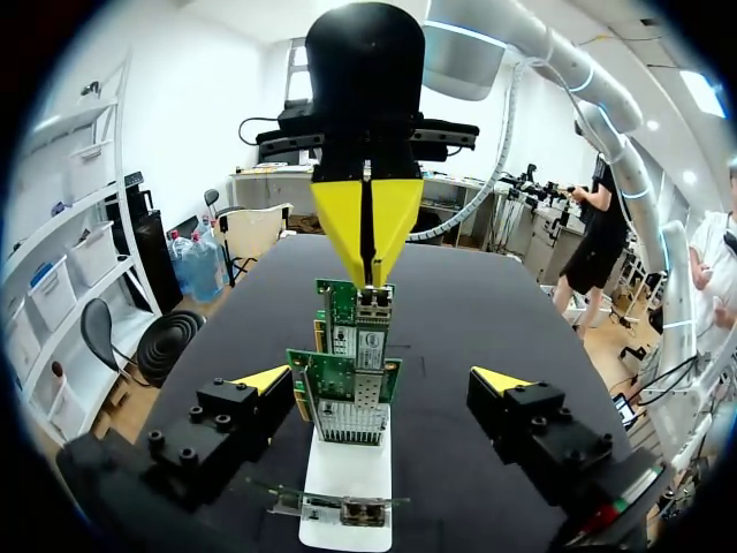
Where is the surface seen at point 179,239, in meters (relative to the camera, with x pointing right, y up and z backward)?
(-1.537, 0.327, -1.362)

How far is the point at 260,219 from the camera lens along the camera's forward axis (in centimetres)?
121.1

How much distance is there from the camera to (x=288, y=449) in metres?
0.190

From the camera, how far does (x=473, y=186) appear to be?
2.219 metres

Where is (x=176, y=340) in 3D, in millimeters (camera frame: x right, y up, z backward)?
(-625, -180, -534)

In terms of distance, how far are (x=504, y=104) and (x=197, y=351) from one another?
11.263ft

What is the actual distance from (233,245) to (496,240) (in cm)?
255.9

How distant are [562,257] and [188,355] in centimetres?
218.3

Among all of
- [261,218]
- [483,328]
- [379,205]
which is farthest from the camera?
[261,218]

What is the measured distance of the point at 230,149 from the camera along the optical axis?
2077mm

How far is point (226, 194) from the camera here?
224.1 cm

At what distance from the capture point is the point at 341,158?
0.389ft

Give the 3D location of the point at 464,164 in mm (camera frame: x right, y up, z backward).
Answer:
(1036, 1438, -2589)

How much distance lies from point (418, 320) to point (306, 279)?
22.9cm

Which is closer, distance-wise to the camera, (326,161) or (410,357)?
(326,161)

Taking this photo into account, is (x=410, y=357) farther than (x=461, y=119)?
No

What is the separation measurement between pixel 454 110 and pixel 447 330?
2.972 meters

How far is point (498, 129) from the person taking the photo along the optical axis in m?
2.301

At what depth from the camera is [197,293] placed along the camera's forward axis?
142.5cm

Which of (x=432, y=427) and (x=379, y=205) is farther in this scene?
(x=432, y=427)

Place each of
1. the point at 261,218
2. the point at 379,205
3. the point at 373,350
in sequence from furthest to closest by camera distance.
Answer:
the point at 261,218
the point at 373,350
the point at 379,205

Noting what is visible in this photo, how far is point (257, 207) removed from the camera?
2836mm

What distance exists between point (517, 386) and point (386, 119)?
6.02 inches
